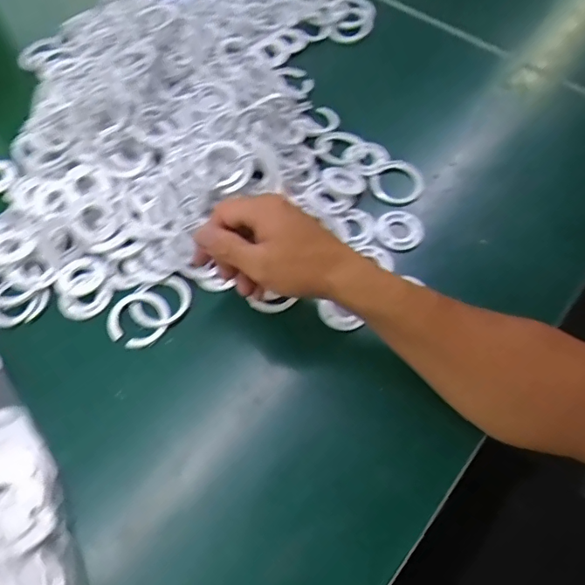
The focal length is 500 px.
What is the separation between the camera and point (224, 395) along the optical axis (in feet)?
1.401

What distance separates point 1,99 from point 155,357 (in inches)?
25.17

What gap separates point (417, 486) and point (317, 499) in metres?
0.081

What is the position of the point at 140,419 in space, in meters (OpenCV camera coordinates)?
(-0.126, 0.105, 0.419)

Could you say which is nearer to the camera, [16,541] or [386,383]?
[16,541]

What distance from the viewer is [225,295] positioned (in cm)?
45.9

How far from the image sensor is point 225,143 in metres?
0.480

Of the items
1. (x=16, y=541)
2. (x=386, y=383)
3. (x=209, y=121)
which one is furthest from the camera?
(x=209, y=121)

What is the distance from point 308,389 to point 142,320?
0.159m

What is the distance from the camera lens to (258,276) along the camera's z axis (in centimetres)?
36.9

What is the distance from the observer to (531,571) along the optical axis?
544mm

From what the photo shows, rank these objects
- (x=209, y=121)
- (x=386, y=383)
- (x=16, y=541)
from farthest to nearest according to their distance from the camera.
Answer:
(x=209, y=121), (x=386, y=383), (x=16, y=541)

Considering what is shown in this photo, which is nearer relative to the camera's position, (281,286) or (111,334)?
(281,286)

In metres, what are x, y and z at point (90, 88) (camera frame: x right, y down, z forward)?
(-0.192, -0.194, 0.480)

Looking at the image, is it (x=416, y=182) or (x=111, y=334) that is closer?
(x=111, y=334)

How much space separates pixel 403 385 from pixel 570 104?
1.428 feet

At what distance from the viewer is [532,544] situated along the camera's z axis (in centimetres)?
55.2

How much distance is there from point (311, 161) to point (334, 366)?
216mm

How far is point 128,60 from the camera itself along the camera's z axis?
52.4 cm

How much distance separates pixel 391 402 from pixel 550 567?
30.7 centimetres

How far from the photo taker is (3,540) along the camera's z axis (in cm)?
34.4

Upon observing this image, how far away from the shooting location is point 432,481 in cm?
40.1

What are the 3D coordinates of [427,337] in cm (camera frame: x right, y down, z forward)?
(9.8, 3.3, 36.6)
